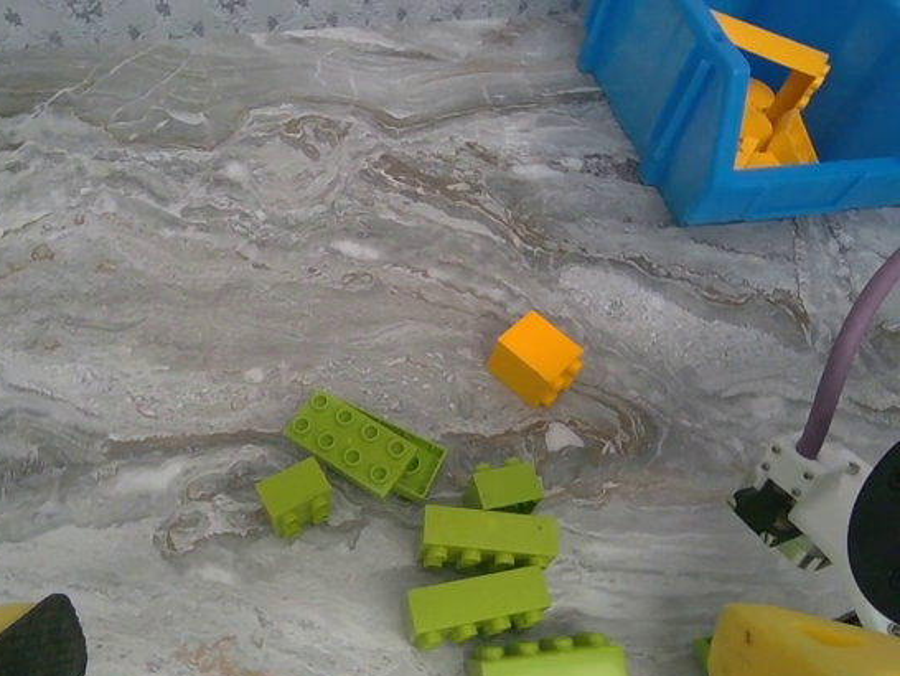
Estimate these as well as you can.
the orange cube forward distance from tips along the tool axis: 263 mm
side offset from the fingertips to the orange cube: Right by 81 mm
